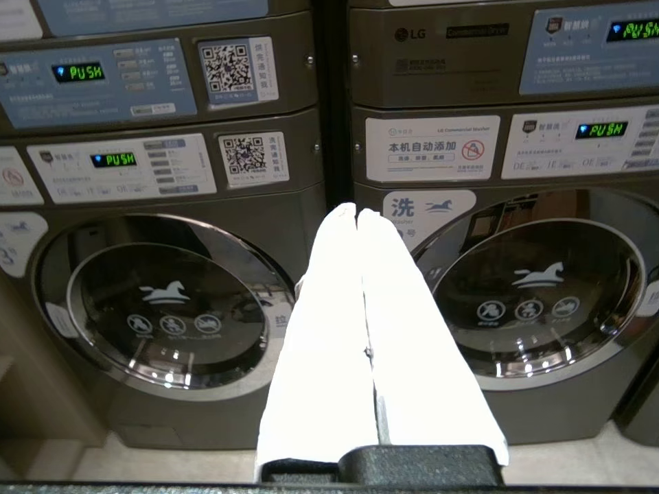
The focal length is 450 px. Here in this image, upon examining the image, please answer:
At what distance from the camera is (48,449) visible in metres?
1.286

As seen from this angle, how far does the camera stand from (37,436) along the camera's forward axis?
4.247ft

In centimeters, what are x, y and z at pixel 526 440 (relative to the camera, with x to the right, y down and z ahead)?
(53.3, 52.7, 123.7)

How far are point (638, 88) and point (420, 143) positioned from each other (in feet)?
0.965

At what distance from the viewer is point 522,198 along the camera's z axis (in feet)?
2.440

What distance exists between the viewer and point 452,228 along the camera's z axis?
78.5cm

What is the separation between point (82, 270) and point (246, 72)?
0.517 meters

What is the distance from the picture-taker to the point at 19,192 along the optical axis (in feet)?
2.395

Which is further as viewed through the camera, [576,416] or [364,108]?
[576,416]

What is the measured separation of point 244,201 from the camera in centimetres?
75.3

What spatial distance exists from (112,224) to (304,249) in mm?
338

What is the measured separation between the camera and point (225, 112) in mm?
655

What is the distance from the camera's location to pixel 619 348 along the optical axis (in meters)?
0.992

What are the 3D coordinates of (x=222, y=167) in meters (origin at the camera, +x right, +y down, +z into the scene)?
(-0.169, -0.125, 0.711)

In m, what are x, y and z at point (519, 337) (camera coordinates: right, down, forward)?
(0.405, 0.193, 0.979)

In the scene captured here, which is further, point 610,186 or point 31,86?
point 610,186

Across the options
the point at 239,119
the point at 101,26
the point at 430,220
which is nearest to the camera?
the point at 101,26

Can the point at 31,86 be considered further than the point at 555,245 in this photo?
No

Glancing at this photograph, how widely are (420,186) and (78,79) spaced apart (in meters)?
0.521

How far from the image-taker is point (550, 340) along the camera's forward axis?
98.7cm

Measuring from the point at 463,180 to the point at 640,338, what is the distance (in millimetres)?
606

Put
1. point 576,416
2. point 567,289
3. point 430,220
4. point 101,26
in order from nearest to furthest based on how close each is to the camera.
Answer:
point 101,26 → point 430,220 → point 567,289 → point 576,416

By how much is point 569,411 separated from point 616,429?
0.253m
